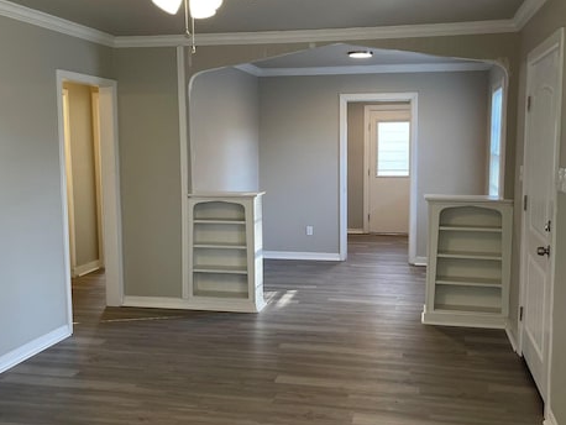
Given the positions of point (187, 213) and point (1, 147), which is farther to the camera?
point (187, 213)

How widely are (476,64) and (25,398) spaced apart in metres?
5.61

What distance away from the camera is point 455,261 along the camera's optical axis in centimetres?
455

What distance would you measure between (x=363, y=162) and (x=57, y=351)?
18.9 ft

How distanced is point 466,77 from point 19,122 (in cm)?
489

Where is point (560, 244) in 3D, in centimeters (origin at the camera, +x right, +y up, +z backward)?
(137, -15, -262)

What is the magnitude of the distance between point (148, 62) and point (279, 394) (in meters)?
3.08

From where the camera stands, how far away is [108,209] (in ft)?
16.2

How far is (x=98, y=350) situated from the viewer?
158 inches

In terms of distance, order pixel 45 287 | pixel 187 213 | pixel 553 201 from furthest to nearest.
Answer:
pixel 187 213
pixel 45 287
pixel 553 201

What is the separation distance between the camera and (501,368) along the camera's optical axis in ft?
11.7

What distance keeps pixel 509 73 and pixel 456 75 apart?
2352 millimetres

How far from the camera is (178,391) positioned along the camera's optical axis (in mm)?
3350

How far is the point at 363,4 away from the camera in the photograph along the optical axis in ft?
11.6

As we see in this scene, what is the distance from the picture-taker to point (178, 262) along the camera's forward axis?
494cm

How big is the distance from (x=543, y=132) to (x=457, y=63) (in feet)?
11.1

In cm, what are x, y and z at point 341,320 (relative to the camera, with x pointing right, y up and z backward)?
(50, -91, -457)

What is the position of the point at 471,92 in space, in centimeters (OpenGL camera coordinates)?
(226, 145, -635)

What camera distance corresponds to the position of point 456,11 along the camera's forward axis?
3.73m

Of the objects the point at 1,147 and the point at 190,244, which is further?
the point at 190,244

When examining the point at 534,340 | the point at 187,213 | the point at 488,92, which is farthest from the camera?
the point at 488,92

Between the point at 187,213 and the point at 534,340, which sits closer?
the point at 534,340

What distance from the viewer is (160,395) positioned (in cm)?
329
